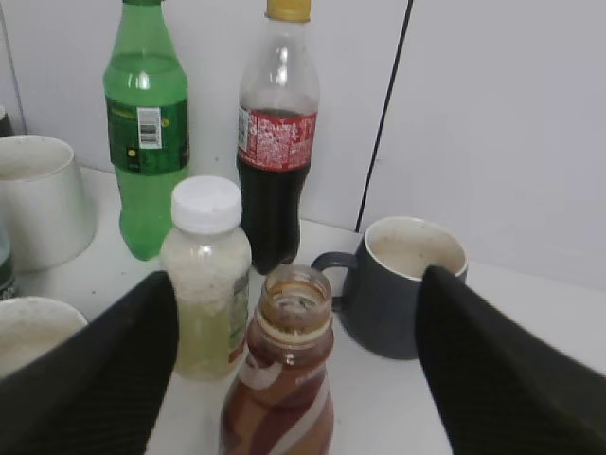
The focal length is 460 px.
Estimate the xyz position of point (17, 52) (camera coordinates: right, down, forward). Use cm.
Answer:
(-29.4, -16.1, 47.9)

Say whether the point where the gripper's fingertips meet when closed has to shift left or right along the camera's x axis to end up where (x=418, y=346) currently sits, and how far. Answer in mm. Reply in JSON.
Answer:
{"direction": "right", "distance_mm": 30}

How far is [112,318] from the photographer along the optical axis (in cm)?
9.3

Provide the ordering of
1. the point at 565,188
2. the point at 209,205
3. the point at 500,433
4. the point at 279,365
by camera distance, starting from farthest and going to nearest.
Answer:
the point at 565,188
the point at 209,205
the point at 279,365
the point at 500,433

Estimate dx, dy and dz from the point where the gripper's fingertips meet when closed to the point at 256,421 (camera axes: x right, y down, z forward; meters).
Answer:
(-0.020, 0.066, 0.081)

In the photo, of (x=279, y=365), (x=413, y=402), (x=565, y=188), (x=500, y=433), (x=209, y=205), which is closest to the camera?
(x=500, y=433)

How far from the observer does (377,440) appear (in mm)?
298

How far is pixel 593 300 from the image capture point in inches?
17.28

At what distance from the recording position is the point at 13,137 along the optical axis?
40.8 centimetres

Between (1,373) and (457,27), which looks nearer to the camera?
(1,373)

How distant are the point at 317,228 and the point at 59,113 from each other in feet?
1.010

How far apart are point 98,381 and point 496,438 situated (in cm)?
6.7

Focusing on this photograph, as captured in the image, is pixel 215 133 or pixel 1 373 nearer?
pixel 1 373

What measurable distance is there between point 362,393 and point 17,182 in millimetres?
294

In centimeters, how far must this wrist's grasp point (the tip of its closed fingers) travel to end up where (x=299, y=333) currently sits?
6.4

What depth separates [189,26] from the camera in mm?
416

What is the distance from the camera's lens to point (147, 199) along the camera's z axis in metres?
0.384

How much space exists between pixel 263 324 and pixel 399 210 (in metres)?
0.303

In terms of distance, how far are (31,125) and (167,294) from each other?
1.691ft

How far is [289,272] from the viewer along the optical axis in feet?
0.643

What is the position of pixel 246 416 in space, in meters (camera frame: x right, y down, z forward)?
(-0.026, 0.090, 0.204)

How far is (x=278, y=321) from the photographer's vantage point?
182mm

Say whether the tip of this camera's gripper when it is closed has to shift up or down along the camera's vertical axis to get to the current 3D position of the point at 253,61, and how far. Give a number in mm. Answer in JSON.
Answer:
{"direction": "up", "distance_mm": 133}

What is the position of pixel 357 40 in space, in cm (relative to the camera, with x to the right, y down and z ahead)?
(4.3, -14.0, 38.4)

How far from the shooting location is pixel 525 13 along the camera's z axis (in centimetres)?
34.5

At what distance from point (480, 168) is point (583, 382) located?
0.373 m

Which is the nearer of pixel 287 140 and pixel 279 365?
pixel 279 365
